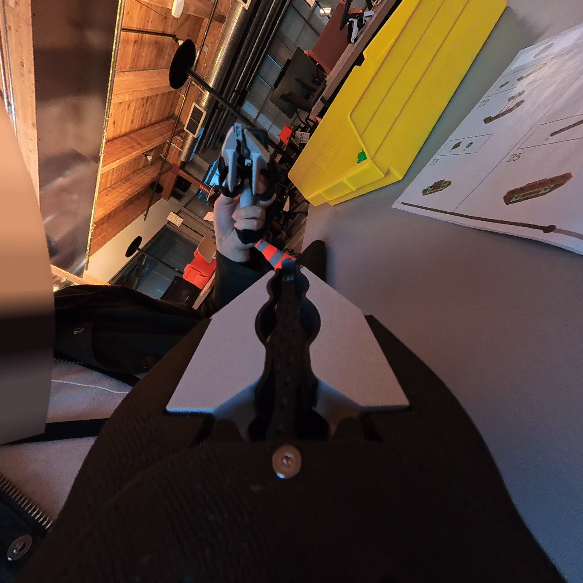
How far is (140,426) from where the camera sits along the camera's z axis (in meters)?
0.06

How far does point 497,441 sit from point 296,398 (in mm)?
139

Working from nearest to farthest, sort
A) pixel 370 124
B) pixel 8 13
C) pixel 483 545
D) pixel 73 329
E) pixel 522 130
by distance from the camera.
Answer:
1. pixel 483 545
2. pixel 522 130
3. pixel 370 124
4. pixel 73 329
5. pixel 8 13

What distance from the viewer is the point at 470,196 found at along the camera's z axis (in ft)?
0.64

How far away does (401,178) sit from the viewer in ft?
0.98

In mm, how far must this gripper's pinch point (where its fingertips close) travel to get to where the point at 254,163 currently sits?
223

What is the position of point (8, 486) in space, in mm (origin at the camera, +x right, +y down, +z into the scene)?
(-233, 161, 202)

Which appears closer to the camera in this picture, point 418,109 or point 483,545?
point 483,545

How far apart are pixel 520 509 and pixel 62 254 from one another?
520.7cm

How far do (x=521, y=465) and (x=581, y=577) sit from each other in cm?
2.9

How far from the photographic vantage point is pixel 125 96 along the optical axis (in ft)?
12.25

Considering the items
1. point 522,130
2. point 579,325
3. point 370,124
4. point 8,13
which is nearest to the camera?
point 579,325

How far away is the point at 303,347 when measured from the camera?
250mm

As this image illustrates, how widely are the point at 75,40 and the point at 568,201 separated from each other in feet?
12.49

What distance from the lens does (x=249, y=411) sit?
7.1cm

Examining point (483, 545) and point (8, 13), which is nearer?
point (483, 545)

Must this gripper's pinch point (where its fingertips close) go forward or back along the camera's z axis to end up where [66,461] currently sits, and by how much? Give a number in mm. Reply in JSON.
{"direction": "forward", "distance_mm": 75}

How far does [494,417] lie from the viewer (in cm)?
11.4

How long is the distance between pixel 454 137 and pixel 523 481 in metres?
0.30

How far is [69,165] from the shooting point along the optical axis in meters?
3.07

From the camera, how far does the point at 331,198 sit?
1.365 feet

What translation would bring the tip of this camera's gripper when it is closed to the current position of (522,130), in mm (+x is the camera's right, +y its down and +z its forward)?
(178, -110, 34)

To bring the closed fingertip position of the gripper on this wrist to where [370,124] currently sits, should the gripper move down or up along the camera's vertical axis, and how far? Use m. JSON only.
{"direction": "up", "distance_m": 0.172}

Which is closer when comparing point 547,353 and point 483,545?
point 483,545

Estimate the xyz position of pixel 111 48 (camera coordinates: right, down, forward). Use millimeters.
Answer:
(-1877, -2528, 2547)

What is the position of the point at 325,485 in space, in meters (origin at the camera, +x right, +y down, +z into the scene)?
(0.007, 0.037, 0.047)

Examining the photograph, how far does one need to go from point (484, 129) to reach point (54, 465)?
49.9 centimetres
